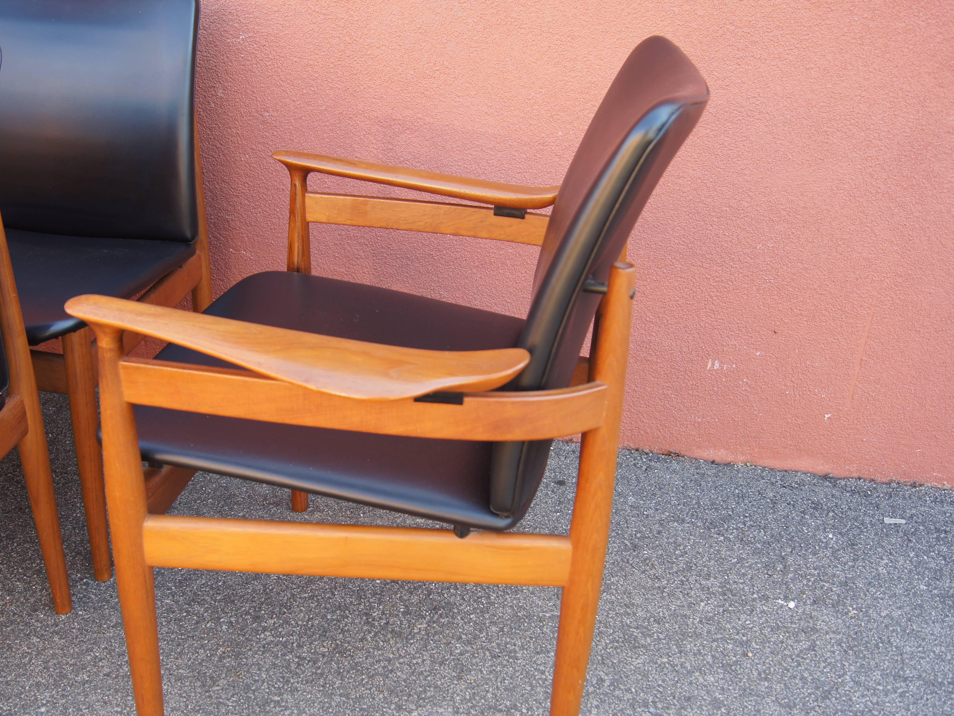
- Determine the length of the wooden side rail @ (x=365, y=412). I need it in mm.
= 461
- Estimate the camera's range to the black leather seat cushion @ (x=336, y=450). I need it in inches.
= 43.1
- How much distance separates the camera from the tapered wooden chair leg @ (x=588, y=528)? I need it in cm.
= 107.1
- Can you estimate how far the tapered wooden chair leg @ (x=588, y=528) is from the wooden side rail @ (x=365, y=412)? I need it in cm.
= 27.4
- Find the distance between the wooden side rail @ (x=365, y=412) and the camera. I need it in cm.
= 98.3
